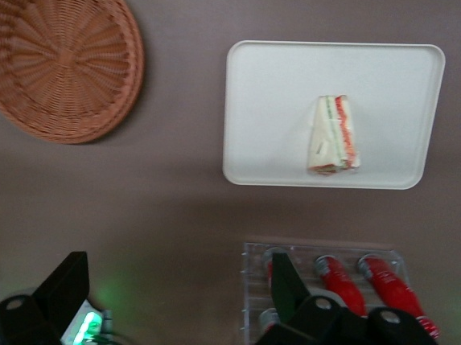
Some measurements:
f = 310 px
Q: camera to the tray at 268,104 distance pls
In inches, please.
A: 22.6 in
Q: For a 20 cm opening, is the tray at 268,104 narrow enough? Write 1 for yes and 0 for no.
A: 0
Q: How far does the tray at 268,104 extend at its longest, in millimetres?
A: 382 mm
